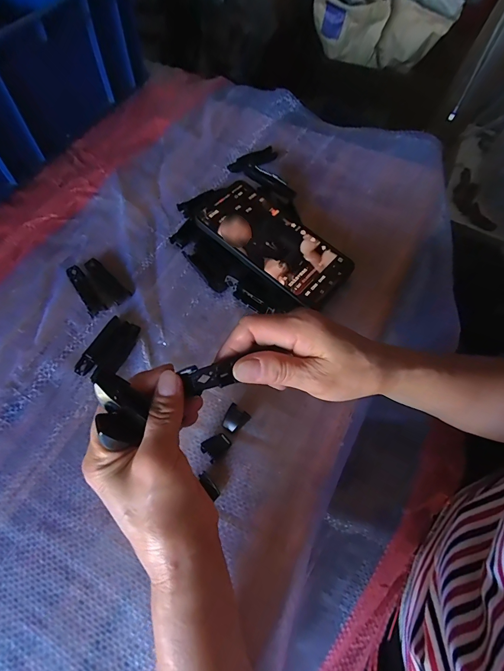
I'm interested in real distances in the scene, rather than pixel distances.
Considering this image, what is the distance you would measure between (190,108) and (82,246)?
0.888ft

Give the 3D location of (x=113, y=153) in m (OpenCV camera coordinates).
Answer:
(-0.182, -0.237, 0.454)

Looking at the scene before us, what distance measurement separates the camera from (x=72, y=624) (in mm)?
229

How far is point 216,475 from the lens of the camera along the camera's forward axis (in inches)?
10.87

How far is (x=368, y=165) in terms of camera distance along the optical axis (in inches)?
17.89

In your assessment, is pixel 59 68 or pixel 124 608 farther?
pixel 59 68

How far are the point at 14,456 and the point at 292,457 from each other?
0.233m

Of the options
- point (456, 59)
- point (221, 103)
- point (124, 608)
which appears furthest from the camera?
point (456, 59)

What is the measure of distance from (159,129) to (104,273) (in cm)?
24.7

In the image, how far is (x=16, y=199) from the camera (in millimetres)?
413

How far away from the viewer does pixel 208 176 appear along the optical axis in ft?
1.452

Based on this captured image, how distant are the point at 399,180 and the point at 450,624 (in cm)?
44.6

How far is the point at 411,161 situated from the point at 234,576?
501 millimetres

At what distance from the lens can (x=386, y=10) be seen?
0.797 meters

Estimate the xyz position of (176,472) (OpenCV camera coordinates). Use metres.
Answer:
(-0.044, 0.079, 0.193)

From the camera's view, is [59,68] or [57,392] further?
[59,68]

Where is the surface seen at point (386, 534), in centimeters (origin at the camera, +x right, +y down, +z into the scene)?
(12.9, 19.2, 32.5)

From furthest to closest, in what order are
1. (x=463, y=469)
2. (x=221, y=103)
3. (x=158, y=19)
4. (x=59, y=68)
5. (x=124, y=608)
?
(x=158, y=19) → (x=221, y=103) → (x=59, y=68) → (x=463, y=469) → (x=124, y=608)

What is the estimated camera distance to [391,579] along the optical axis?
32.4cm

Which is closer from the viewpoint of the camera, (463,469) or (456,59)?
(463,469)

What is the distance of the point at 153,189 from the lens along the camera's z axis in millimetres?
424

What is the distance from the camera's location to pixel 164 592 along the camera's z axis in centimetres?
17.4

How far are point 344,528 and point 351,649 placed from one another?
0.105 m
